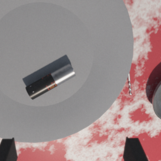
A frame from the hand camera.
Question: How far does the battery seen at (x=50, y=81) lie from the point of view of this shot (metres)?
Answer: 0.26 m

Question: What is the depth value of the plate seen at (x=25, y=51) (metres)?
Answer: 0.25 m

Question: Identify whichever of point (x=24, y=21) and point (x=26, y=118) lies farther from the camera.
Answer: Point (x=26, y=118)

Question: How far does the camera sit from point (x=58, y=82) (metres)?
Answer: 0.26 m

